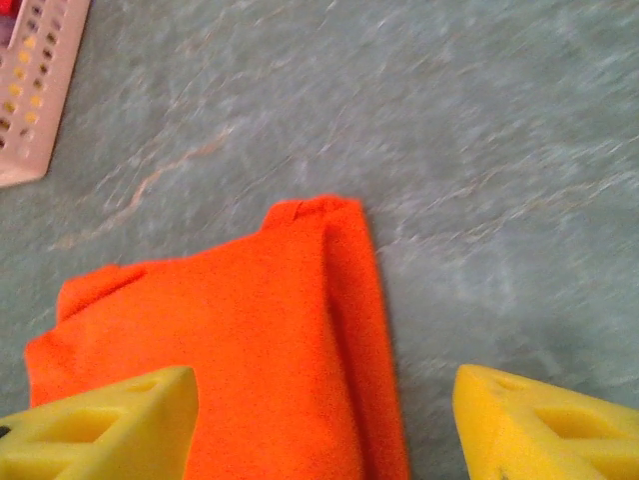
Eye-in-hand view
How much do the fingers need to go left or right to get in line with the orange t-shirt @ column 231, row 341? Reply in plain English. I need to move sideways to line up with the orange t-shirt @ column 231, row 341, and the move is 3.7 cm left.
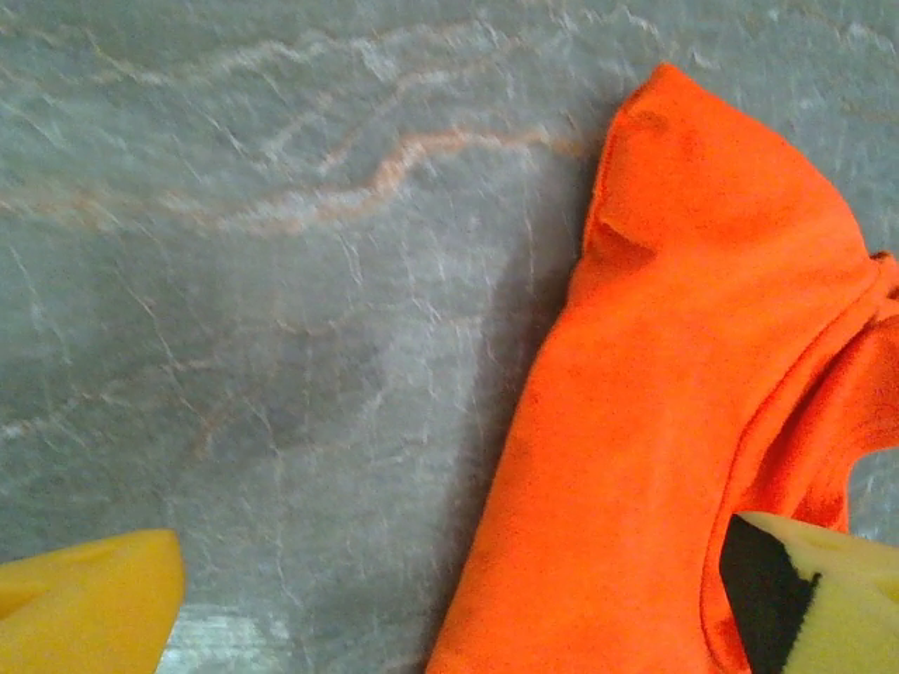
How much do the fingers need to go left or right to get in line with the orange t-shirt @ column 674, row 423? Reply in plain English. I need to move sideways to line up with the orange t-shirt @ column 674, row 423, and the move is 7.1 cm right.
